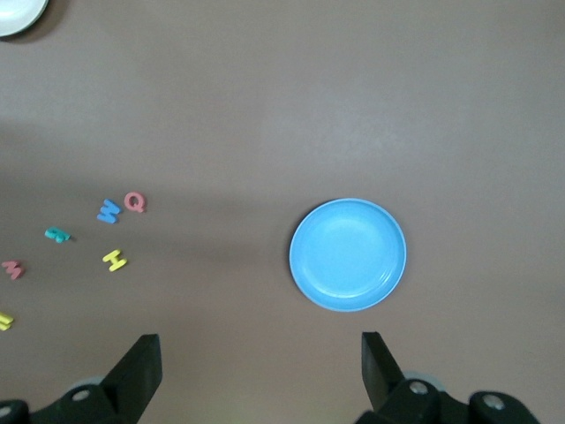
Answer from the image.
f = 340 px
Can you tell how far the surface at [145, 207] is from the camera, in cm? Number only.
59.3
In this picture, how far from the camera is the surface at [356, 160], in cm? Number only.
57.7
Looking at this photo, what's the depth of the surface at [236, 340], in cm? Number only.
63.1
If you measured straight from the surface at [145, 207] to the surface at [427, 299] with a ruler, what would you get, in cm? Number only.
52.7
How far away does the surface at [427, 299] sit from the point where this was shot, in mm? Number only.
613
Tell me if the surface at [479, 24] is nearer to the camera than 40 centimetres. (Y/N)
N
